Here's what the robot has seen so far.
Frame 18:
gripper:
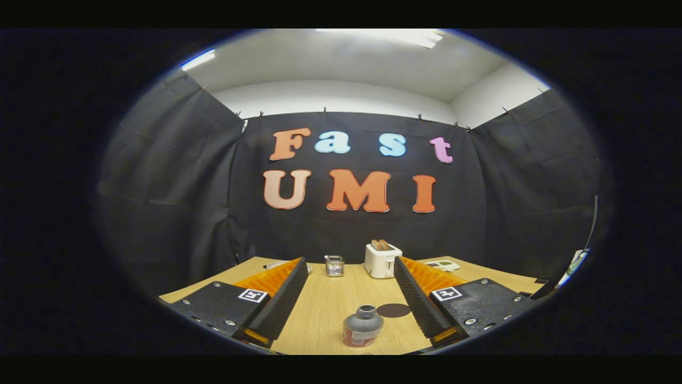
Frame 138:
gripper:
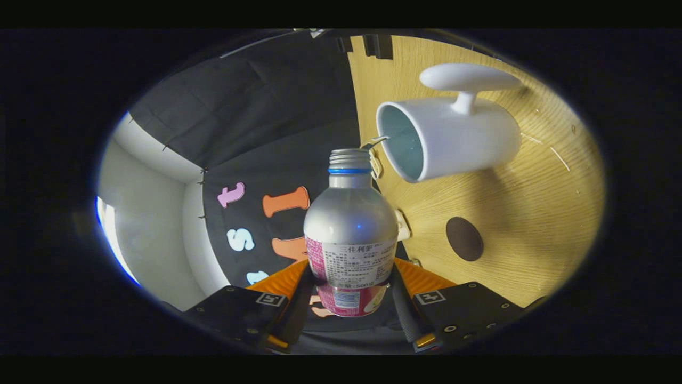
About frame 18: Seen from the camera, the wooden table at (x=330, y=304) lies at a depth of 50 cm.
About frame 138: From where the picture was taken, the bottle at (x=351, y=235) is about 9 cm away.
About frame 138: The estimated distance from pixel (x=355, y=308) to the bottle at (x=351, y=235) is 7 cm.
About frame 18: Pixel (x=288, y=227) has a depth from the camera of 105 cm.
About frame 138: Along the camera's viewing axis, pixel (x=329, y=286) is 11 cm out.
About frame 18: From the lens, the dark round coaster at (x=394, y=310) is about 44 cm away.
